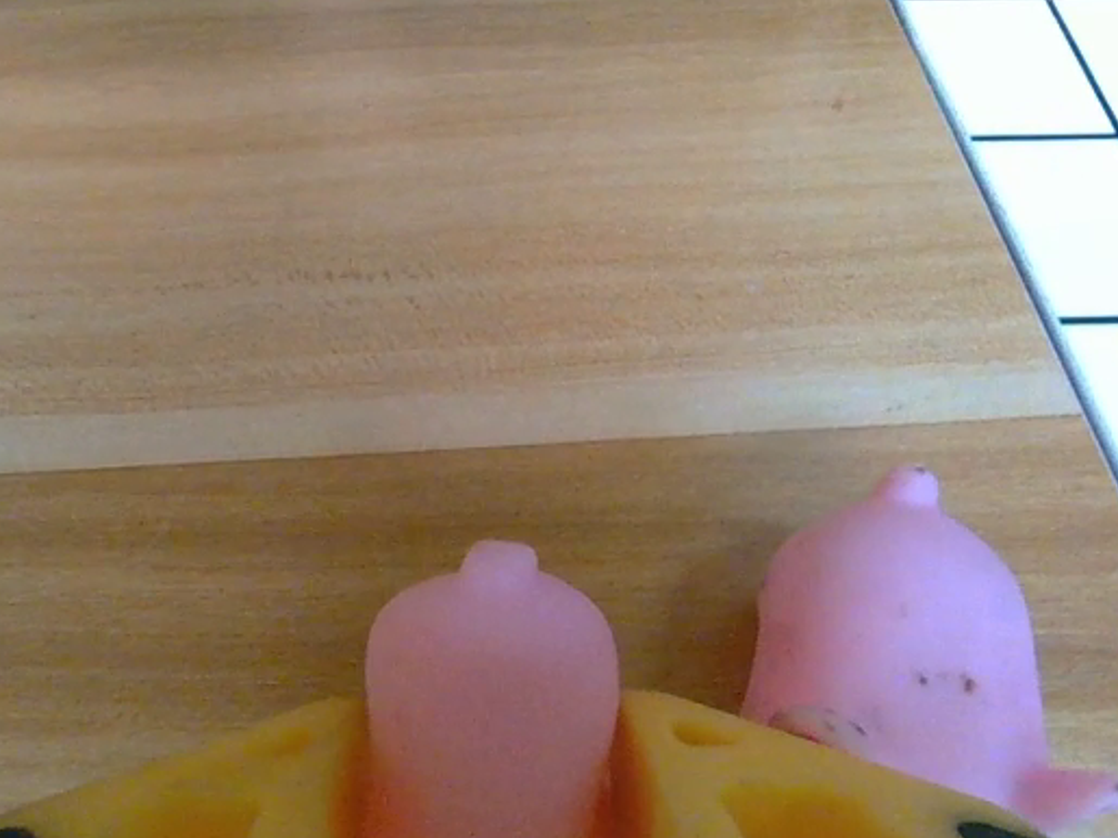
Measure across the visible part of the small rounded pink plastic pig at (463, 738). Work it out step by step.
Actual size ~ 2.3 cm
Edge pixels: (370, 738), (613, 738)
Size in pixels = 613 - 370 = 243 px
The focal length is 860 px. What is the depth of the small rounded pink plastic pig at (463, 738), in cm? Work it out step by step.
Depth = focal length * actual size / size in pixels = 860 * 2.3 / 243 = 8.1 cm
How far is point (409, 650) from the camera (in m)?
0.08
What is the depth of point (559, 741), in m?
0.08
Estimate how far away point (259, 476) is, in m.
0.13
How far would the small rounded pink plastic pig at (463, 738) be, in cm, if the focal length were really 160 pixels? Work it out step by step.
Depth = focal length * actual size / size in pixels = 160 * 2.3 / 243 = 1.5 cm
